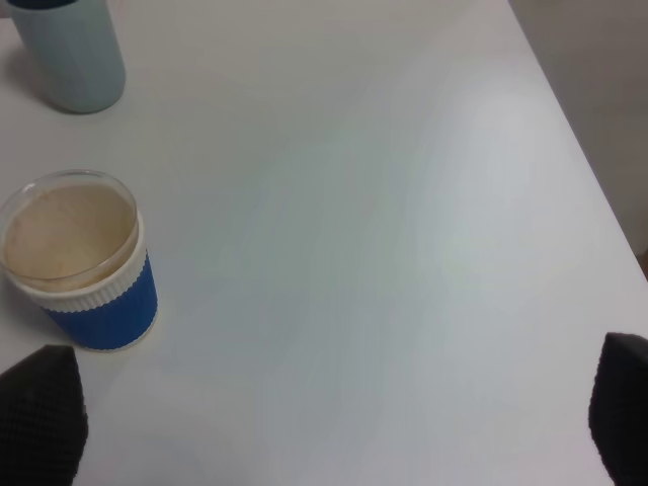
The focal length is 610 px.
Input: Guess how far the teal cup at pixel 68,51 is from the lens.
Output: ~0.451 m
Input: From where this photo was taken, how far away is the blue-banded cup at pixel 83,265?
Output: ~0.316 m
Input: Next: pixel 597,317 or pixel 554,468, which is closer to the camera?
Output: pixel 554,468
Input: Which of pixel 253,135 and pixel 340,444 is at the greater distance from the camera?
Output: pixel 253,135
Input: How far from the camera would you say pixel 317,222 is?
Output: ~0.449 m
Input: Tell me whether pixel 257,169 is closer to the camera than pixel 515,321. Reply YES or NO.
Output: NO
